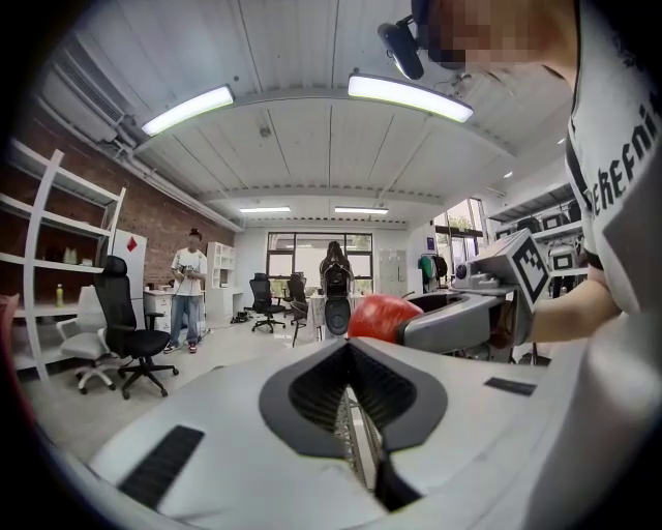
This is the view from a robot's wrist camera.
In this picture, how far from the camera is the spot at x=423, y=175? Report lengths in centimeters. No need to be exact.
The spot at x=423, y=175 lies at roughly 231 cm from the camera.
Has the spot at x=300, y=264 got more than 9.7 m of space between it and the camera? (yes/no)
No
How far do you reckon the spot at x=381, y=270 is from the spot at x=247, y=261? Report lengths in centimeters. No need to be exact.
distance from the spot at x=381, y=270 to the spot at x=247, y=261 is roughly 378 cm
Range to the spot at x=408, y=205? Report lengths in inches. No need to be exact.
Relative to the camera, the spot at x=408, y=205 sits at a depth of 134 in.
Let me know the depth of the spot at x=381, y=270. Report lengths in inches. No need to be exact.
The spot at x=381, y=270 has a depth from the camera of 172 in.
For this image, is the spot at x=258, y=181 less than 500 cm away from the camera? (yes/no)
Yes
